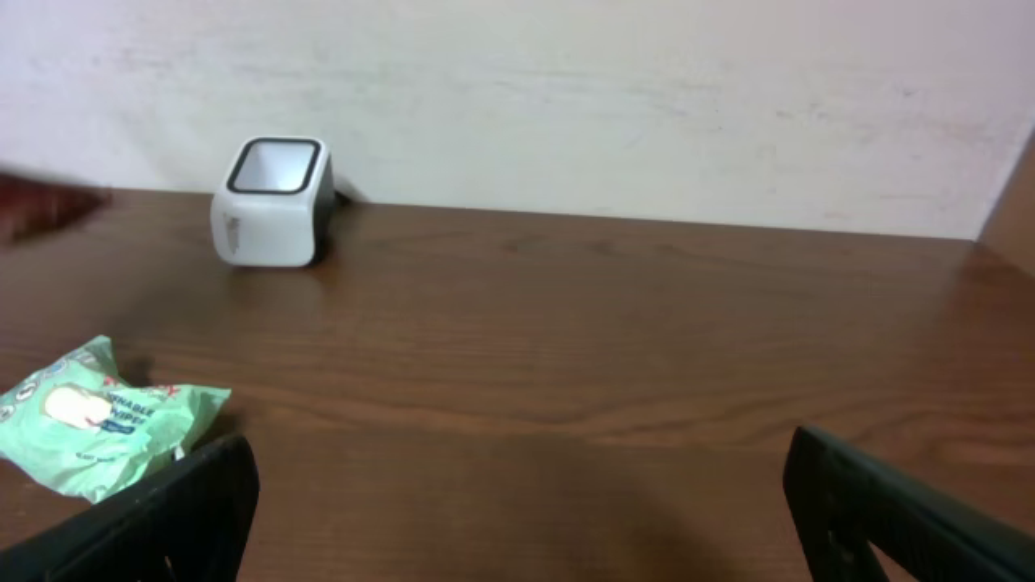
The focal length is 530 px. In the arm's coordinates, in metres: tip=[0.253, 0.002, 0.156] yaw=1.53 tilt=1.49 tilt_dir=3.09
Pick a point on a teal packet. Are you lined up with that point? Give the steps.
Teal packet: pixel (94, 430)
Spot straight below the gripper: below the image
Gap right in the image ~ -0.203 m
Gap up in the image ~ 0.123 m
Image right, in the arm's axes = (cos(yaw), sin(yaw)) = (cos(1.53), sin(1.53)) = (0.041, 0.999)
Image up, in the arm's axes = (-sin(yaw), cos(yaw)) = (-0.999, 0.041)
Move = gap right * image right + gap up * image up = -0.203 * (0.041, 0.999) + 0.123 * (-0.999, 0.041) = (-0.131, -0.198) m
Target = tip + move = (0.253, 0.002) + (-0.131, -0.198) = (0.122, -0.196) m
Length of the move = sqrt((-0.131)**2 + (-0.198)**2) = 0.237 m
Lined up (within 0.02 m)? 0.237 >= 0.02, so no
